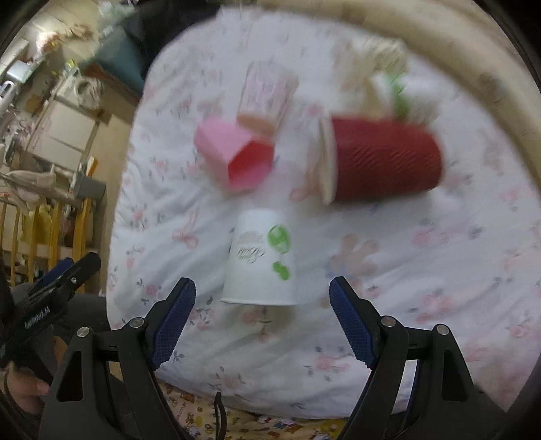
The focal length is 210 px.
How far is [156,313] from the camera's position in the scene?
77 mm

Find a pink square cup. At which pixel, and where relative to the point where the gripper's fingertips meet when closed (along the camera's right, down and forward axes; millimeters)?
[233,154], offset (-28, -104, 61)

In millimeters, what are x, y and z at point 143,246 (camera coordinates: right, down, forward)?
(-181, 32, 280)

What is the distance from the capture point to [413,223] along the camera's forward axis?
17.2 cm

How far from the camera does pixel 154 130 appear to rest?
0.33 metres

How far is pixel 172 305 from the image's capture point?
0.08m

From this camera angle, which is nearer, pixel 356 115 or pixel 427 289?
pixel 427 289

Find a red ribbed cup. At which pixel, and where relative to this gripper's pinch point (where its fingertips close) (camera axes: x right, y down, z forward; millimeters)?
(385, 157), offset (96, -89, 8)

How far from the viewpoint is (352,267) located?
0.19m

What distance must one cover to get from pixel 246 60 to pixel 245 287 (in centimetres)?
39.3

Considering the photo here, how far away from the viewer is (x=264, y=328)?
20.0 centimetres

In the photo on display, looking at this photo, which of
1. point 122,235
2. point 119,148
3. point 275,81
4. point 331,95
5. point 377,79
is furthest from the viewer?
point 119,148

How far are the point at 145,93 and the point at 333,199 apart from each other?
1.653 ft

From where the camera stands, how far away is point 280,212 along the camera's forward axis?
22.6 cm

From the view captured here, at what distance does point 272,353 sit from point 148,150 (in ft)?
1.22

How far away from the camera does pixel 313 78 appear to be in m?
0.25

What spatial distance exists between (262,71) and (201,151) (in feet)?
0.41

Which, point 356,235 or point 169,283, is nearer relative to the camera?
point 356,235

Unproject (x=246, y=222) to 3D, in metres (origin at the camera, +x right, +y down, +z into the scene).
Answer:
(-0.014, -0.003, 0.182)
